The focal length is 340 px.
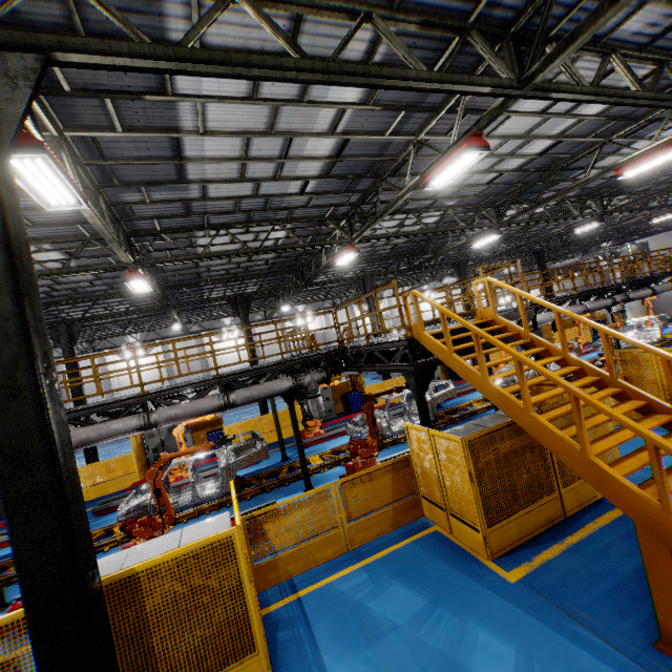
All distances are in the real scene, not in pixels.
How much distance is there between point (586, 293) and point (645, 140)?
20.6 ft

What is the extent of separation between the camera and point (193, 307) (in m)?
24.9

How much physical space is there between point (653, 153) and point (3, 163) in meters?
14.9

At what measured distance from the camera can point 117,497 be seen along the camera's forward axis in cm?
1325

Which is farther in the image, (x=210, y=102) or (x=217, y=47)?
(x=210, y=102)

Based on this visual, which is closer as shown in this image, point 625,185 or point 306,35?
point 306,35

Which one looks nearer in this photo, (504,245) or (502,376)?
(502,376)

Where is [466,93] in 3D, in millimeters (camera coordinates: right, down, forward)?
(2167, -4012, 5570)

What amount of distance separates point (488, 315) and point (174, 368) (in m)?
29.7

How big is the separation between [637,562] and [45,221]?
1447cm

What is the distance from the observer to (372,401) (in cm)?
1041

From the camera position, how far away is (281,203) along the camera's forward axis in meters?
10.8

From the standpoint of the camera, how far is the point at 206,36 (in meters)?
4.85

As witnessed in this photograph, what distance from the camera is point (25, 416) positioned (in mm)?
3002

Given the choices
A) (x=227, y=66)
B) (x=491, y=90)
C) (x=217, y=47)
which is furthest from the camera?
(x=491, y=90)

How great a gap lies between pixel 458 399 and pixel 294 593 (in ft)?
45.3

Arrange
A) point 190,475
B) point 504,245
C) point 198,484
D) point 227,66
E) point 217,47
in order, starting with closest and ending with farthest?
point 227,66 → point 217,47 → point 190,475 → point 198,484 → point 504,245

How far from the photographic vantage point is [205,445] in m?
8.78

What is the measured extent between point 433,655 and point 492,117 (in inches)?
351

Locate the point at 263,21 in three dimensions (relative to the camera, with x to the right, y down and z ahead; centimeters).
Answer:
(-94, -407, 434)

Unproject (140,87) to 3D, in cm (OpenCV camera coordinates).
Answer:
(-318, -403, 546)

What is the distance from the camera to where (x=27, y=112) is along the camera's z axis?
3.40 metres

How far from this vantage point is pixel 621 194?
1892 cm
